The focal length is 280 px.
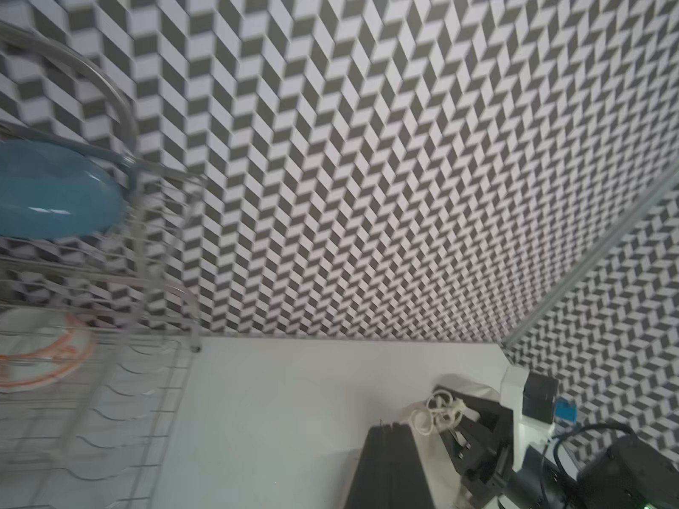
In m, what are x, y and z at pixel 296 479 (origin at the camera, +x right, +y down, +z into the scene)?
(-0.069, 0.341, 0.458)

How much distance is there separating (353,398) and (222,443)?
0.854 ft

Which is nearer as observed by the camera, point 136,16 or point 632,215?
point 136,16

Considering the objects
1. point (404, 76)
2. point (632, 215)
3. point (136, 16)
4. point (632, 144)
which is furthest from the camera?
point (632, 215)

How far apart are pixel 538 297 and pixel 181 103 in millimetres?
956

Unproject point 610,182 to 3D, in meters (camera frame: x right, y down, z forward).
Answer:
(0.598, -0.149, 0.595)

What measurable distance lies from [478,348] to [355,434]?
0.54 m

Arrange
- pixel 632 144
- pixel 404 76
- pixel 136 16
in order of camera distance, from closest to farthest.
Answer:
1. pixel 136 16
2. pixel 404 76
3. pixel 632 144

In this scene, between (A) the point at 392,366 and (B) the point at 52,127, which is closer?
(B) the point at 52,127

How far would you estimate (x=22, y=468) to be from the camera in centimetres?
38.2

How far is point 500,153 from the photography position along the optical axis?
497 millimetres

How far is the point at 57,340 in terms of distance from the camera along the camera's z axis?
1.573 ft

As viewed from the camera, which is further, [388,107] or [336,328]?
[336,328]

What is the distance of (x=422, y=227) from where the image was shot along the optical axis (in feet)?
1.87

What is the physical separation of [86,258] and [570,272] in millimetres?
1100

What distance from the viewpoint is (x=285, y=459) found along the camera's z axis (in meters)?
0.47

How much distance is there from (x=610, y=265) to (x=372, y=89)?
0.77 meters

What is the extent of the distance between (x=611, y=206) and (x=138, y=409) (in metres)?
1.03

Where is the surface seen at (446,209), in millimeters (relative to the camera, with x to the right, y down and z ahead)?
(214, -83, 552)

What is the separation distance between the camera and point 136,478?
405 mm

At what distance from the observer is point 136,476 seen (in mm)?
407

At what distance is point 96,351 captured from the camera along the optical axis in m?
0.51

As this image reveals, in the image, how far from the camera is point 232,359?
1.894ft
